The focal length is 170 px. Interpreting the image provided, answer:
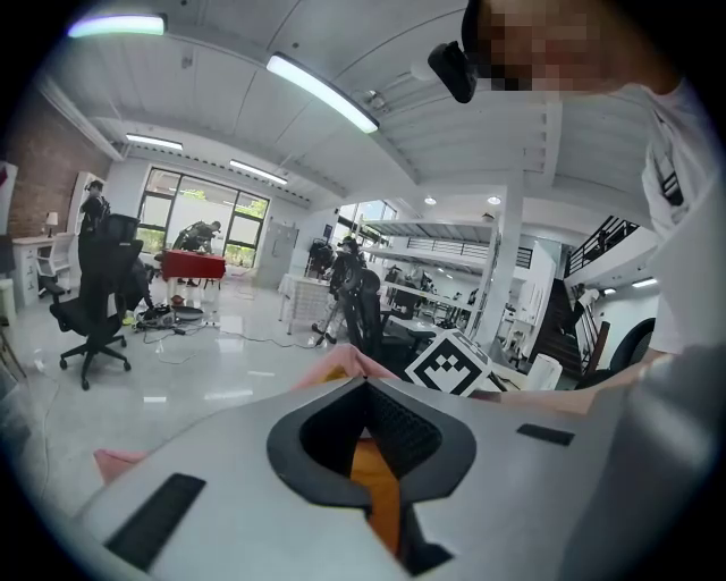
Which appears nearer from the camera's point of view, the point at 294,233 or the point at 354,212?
the point at 294,233

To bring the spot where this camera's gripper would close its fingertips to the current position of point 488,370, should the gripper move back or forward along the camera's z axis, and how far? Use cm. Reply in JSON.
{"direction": "forward", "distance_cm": 2.8}

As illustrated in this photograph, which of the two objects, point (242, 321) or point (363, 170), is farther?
point (363, 170)

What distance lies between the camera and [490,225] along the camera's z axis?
138.1cm

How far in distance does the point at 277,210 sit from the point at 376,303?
15.411 feet

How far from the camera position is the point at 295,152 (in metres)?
2.37

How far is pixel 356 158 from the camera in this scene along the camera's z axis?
2.40 m

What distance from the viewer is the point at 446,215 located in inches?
240.31

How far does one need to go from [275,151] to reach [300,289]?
2.69 metres

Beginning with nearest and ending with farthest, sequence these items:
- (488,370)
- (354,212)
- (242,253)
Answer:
(488,370), (242,253), (354,212)

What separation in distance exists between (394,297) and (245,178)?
486.2 centimetres

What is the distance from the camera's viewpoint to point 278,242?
447.0 cm

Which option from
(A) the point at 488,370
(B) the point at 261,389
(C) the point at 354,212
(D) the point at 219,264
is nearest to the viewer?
(A) the point at 488,370

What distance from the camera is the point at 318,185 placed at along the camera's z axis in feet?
10.78

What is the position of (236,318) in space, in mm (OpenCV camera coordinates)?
(-1875, 408, 2207)

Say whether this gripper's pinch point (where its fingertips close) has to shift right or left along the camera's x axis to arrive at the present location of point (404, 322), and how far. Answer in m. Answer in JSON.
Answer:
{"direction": "right", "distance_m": 0.497}

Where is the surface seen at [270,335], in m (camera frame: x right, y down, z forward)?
(-1.227, 0.595, 2.098)

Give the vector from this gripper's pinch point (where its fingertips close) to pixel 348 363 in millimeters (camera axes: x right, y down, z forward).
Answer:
(-39, 114, 265)

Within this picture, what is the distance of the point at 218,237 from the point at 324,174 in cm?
332.3

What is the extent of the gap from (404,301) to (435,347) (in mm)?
2638

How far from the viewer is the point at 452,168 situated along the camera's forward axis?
2.01m

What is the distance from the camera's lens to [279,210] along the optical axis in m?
4.40

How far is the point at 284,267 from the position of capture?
187.66 inches

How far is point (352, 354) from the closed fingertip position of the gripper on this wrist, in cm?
29.7

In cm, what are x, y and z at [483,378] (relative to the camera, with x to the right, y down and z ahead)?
(12.0, 8.7, 13.8)

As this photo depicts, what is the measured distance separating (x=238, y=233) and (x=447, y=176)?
5264 millimetres
